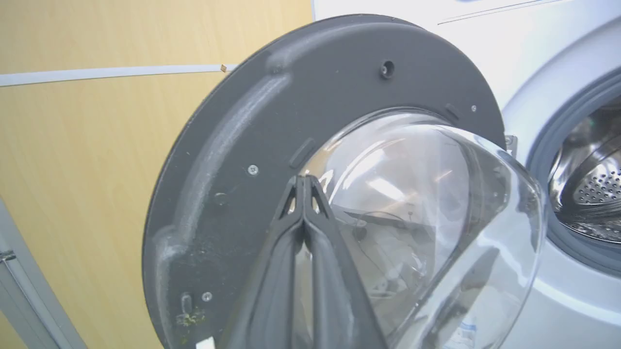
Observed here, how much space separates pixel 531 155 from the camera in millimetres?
358

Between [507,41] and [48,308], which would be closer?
[507,41]

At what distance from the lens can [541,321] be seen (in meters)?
0.407

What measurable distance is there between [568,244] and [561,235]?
0.018 m

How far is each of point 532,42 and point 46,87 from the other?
2.607ft

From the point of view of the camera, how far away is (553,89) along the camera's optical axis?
319 mm

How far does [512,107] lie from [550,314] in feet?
1.252

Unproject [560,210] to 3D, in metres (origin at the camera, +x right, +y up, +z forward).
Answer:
(0.413, -0.068, 0.363)

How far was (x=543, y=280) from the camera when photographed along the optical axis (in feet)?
1.306

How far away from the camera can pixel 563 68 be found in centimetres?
30.5

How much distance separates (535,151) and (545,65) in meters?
0.128

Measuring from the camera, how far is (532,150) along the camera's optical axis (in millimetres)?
355

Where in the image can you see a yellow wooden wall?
(73, 169)

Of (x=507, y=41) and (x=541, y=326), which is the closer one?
(x=507, y=41)

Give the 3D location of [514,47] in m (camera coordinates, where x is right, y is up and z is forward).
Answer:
(0.293, 0.171, 0.319)

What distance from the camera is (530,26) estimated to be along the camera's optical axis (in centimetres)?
30.3

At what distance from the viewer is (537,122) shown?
13.47 inches
